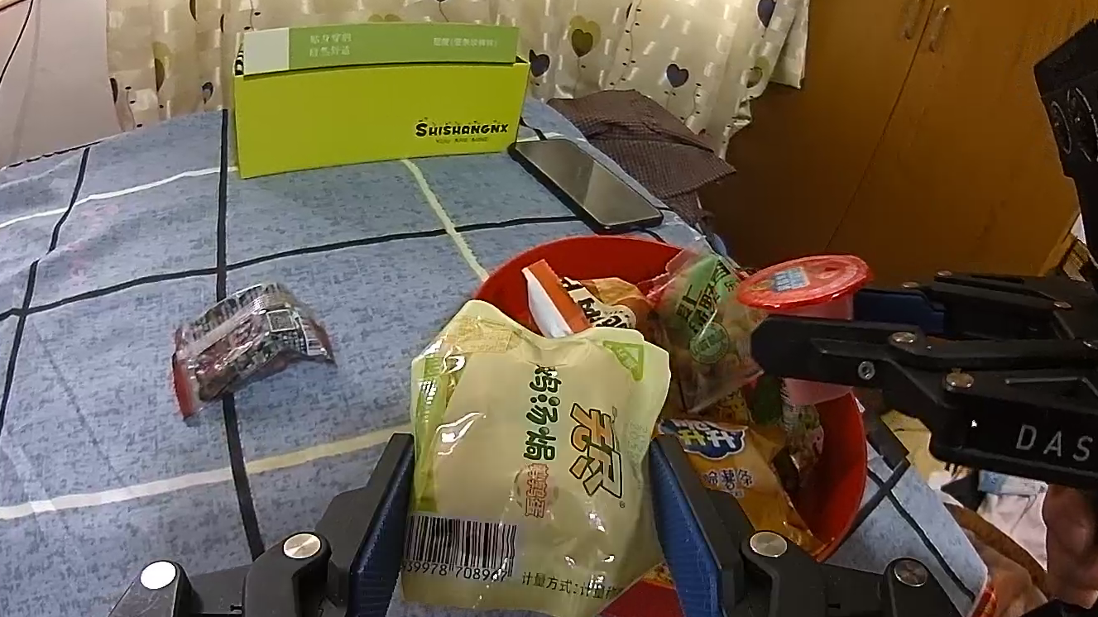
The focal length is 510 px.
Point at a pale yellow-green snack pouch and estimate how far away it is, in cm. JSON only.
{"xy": [534, 432], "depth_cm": 10.4}
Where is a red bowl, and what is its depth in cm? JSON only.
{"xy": [828, 503], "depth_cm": 21.3}
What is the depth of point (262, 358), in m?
0.235
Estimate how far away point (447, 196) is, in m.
0.407
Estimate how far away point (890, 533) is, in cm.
23.2
